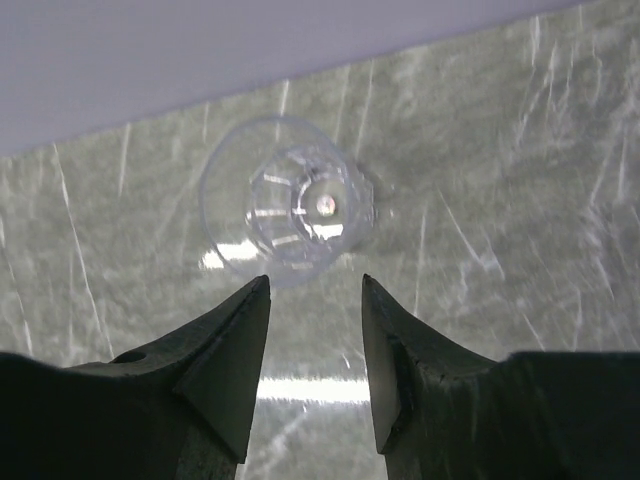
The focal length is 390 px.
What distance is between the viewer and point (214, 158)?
306 mm

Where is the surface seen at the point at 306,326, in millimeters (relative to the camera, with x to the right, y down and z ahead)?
(-15, 65, 287)

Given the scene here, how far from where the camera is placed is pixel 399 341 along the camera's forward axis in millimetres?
86

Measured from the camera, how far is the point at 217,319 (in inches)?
3.94

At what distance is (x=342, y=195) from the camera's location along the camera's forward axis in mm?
273

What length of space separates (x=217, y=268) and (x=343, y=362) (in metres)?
0.121

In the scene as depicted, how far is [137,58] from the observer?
11.90 inches

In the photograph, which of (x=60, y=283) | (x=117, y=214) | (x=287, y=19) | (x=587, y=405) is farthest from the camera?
(x=60, y=283)

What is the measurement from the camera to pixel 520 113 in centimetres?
23.3

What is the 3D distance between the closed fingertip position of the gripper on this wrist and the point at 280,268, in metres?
0.146

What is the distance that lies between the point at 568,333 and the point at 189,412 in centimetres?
23.5

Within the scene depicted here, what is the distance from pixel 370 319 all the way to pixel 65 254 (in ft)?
1.186

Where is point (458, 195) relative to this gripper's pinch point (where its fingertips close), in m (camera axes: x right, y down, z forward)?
(0.088, -0.045, 0.098)

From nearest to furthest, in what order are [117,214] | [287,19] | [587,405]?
1. [587,405]
2. [287,19]
3. [117,214]

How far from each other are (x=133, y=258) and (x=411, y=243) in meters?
0.238

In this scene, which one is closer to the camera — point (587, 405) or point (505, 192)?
point (587, 405)

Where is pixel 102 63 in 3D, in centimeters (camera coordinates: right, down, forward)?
(-17.5, -13.6, 30.3)

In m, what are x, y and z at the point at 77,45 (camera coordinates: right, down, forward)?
(-0.186, -0.143, 0.289)

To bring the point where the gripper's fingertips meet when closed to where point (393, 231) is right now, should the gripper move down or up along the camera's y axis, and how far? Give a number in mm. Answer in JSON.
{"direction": "up", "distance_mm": 23}

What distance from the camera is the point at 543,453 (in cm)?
3.0

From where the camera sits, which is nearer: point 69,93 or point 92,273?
point 69,93

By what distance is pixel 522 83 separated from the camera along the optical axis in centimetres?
23.2

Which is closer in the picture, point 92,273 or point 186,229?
point 186,229

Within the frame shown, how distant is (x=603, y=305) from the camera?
224 millimetres

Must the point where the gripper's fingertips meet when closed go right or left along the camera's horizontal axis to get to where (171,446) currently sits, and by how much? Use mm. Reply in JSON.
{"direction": "left", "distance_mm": 20}

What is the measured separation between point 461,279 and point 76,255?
1.108 feet

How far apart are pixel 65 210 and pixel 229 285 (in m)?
0.188
